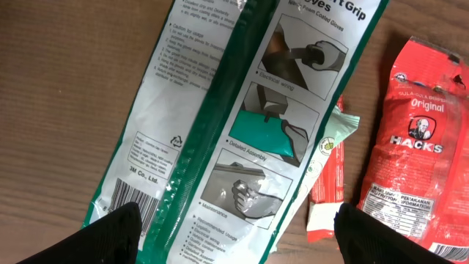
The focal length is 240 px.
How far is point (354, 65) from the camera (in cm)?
15.5
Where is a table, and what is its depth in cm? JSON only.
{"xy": [59, 87], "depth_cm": 17.5}
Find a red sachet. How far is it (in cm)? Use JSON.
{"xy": [327, 198], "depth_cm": 18.7}
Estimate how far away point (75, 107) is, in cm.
17.8
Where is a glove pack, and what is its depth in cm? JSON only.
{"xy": [271, 125], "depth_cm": 14.9}
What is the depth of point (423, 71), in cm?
17.2
